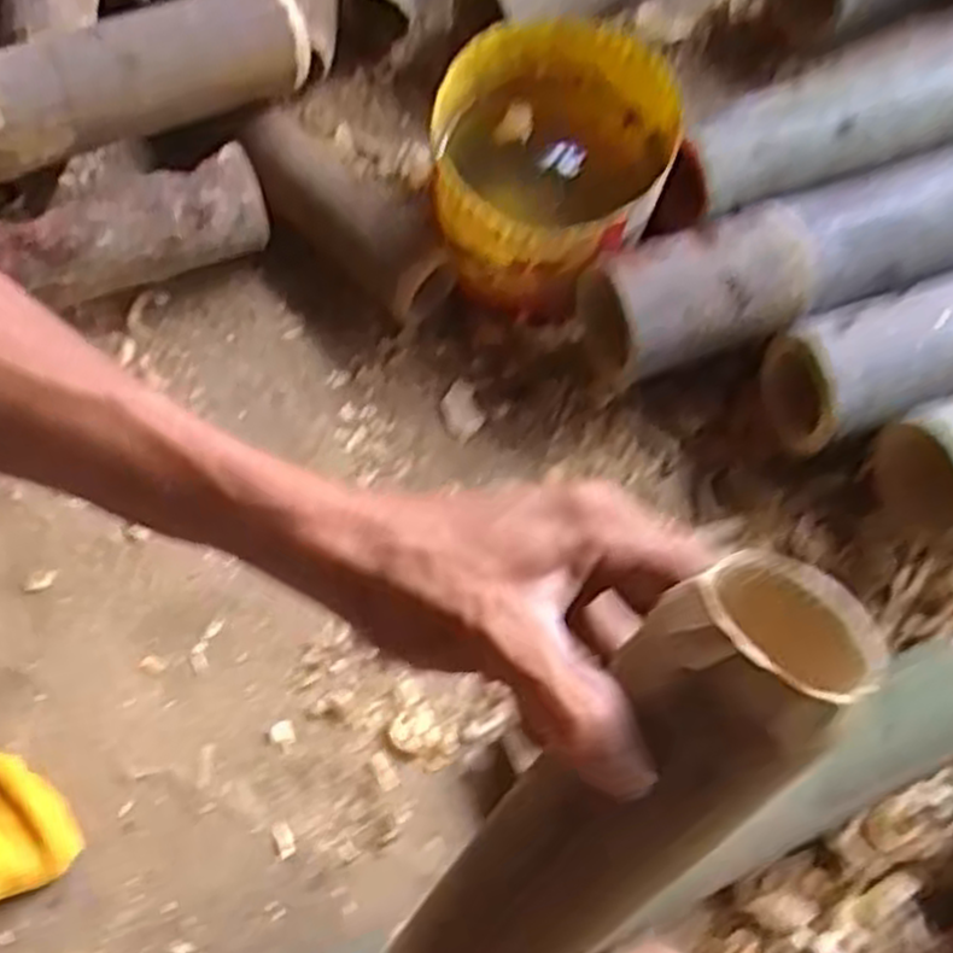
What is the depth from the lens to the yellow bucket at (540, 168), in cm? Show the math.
Edges: (550, 19), (550, 317)
Physical span parallel to the image plane ≈ 19.5 cm
Apparent span = 317 - 19 = 298 px
Focal length ≈ 960 px
Distance from the camera = focal length × physical span / apparent span = 960 × 19.5 / 298 = 62.8 cm
